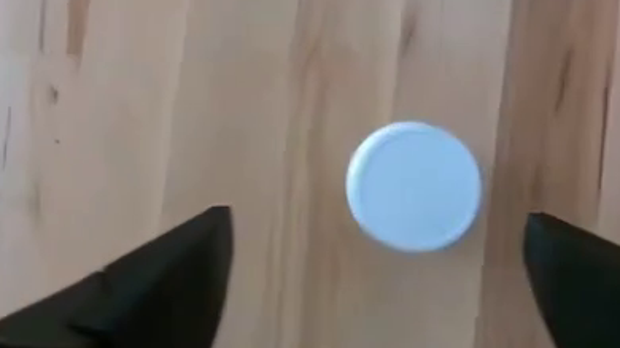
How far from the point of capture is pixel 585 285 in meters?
0.083

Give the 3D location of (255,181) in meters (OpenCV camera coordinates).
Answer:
(-0.022, 0.003, 0.217)

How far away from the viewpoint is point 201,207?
0.219 m

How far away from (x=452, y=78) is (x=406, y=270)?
0.266ft

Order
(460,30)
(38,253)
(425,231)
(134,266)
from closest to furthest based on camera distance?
(134,266) → (425,231) → (460,30) → (38,253)

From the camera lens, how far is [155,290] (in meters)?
0.073

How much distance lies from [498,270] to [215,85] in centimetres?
14.0

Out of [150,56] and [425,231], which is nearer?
[425,231]

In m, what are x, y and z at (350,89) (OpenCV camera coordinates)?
(0.017, -0.035, 0.212)

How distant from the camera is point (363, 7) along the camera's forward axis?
0.692 feet

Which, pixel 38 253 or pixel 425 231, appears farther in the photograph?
pixel 38 253

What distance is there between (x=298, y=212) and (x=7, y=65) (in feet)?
0.464

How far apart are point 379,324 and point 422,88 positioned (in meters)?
0.099

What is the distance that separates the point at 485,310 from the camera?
0.681 feet

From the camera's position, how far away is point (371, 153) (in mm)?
142

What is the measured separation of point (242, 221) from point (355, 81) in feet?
0.245

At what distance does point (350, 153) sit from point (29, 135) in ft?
0.453

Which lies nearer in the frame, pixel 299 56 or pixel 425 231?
pixel 425 231

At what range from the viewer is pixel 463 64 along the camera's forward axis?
0.679 feet

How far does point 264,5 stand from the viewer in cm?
21.5

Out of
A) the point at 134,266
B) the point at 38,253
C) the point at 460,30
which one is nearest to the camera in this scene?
the point at 134,266

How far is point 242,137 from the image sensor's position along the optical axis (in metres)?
0.217

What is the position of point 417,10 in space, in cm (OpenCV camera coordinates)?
(4.5, -6.8, 20.9)
